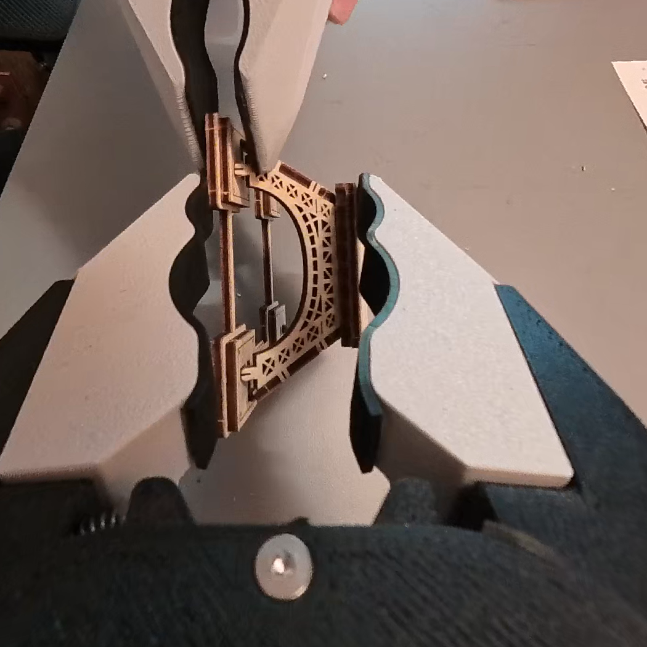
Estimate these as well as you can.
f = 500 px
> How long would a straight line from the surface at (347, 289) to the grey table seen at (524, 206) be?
16.3 cm
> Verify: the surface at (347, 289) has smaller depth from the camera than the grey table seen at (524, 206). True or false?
true
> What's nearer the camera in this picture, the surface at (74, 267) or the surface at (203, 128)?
the surface at (203, 128)
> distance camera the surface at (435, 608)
5.5 cm
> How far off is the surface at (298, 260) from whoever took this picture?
22.6 cm
